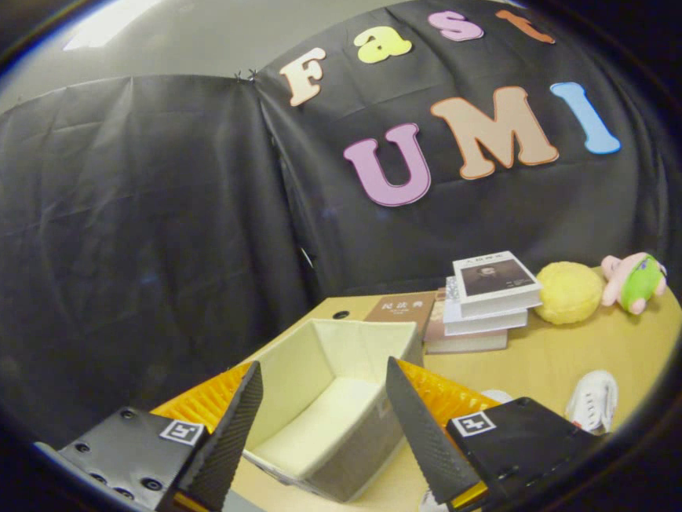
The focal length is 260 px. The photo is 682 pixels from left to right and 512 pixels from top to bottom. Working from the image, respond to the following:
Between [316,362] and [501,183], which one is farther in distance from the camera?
[501,183]

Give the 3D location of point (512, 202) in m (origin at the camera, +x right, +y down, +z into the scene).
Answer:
(0.595, -0.213, 0.730)

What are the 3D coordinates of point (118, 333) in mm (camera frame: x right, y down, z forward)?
(-655, 259, 517)

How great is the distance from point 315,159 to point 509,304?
102.1 centimetres

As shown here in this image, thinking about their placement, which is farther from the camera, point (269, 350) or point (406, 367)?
point (269, 350)

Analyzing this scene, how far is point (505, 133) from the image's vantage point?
653mm

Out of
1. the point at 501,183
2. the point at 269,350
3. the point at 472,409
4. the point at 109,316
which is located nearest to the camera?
the point at 472,409

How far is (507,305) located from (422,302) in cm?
26.3

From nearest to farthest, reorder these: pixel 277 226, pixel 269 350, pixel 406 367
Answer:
pixel 406 367
pixel 269 350
pixel 277 226

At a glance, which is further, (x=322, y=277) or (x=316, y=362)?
(x=322, y=277)

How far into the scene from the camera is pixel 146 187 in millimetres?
670

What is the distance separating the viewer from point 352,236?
111.7 centimetres

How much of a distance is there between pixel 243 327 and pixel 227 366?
0.600ft

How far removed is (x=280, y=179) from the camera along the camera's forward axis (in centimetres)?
114.0

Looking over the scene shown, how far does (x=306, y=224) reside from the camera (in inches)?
45.80

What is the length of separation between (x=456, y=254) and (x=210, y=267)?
90.0cm

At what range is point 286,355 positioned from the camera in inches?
14.60

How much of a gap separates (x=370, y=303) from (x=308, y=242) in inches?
19.08

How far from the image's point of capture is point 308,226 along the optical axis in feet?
3.761

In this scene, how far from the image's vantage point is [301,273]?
1130 mm

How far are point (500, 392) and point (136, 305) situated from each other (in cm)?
92.3

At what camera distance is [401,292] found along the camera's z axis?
1.057m

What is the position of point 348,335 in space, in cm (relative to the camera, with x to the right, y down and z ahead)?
(1.4, 14.2, 38.5)
